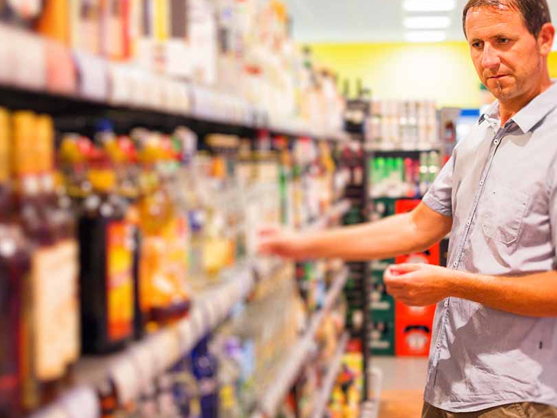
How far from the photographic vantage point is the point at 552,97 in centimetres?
172

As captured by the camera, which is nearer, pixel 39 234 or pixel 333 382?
pixel 39 234

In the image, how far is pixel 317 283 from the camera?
11.3ft

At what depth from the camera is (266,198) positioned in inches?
93.7

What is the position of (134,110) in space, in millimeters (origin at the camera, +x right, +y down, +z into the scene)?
(-338, -231, 1790)

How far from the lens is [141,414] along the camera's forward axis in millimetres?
1399

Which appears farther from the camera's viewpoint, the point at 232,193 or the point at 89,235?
the point at 232,193

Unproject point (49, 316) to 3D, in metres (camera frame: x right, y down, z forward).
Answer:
(-0.28, 0.13, 0.94)

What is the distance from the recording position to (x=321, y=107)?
380 centimetres

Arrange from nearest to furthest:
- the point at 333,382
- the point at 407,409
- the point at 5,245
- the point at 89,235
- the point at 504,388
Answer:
1. the point at 5,245
2. the point at 89,235
3. the point at 504,388
4. the point at 407,409
5. the point at 333,382

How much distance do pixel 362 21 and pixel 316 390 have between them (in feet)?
6.03

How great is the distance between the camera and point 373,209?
15.0 ft

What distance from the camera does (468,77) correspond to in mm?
1995

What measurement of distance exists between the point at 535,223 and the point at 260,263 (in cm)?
74

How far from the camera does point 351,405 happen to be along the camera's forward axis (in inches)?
163

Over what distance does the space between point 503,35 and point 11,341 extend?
1.25 m

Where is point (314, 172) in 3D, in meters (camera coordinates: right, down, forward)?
(0.17, -0.17, 3.50)

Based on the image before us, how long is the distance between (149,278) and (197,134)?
129 cm

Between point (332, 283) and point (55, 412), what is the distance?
10.7 feet

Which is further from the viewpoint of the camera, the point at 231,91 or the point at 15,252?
the point at 231,91

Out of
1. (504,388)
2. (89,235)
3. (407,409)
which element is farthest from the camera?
(407,409)

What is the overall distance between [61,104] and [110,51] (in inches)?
15.8

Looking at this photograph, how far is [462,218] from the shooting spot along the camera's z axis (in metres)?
1.86
